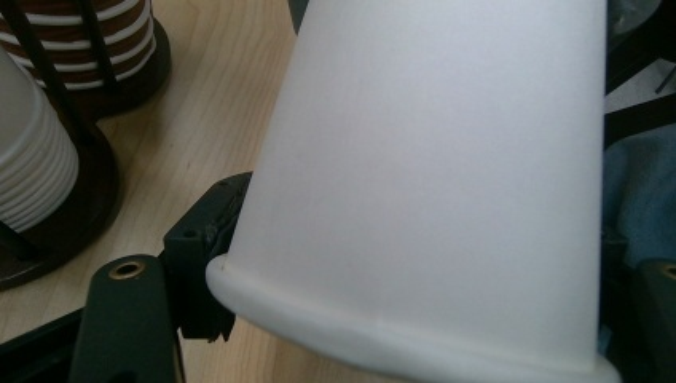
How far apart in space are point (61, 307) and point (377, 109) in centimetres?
17.7

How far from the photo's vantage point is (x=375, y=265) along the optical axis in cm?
6.2

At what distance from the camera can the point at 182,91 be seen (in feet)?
0.77

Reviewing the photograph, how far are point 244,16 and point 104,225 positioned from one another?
203mm

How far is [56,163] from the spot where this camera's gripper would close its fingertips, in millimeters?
145

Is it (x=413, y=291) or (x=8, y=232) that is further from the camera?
(x=8, y=232)

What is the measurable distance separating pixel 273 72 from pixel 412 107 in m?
0.23

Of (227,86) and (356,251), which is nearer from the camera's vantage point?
(356,251)

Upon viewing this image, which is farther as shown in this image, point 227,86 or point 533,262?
point 227,86

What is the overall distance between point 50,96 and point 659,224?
33.2 cm

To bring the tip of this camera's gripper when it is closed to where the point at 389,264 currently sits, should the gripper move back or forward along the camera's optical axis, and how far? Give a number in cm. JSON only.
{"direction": "back", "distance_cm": 5.0}

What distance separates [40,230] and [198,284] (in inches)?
5.39

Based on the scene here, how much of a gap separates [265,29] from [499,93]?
10.64 inches

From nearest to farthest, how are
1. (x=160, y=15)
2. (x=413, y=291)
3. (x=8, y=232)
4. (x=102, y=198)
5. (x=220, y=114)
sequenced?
1. (x=413, y=291)
2. (x=8, y=232)
3. (x=102, y=198)
4. (x=220, y=114)
5. (x=160, y=15)

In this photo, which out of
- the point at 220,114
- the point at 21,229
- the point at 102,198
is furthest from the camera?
the point at 220,114

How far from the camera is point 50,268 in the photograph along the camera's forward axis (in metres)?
0.16

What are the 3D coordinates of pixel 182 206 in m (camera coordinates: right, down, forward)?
(-0.089, 0.009, 0.197)

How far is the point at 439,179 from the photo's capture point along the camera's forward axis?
64 mm

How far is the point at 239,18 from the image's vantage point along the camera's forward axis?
288mm

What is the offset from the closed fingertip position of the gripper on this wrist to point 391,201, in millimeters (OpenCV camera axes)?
(0, 0, -47)

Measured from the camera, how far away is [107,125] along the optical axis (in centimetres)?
20.8

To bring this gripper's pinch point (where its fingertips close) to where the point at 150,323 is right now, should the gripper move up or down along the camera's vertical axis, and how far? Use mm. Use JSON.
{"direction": "down", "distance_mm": 21}

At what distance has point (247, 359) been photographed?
17.0cm

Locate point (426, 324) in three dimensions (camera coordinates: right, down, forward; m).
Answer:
(0.015, 0.023, 0.059)

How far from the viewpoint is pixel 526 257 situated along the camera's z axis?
0.198ft

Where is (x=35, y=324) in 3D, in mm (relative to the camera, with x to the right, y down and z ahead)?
(-134, 59, 153)

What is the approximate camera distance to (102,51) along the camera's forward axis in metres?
0.18
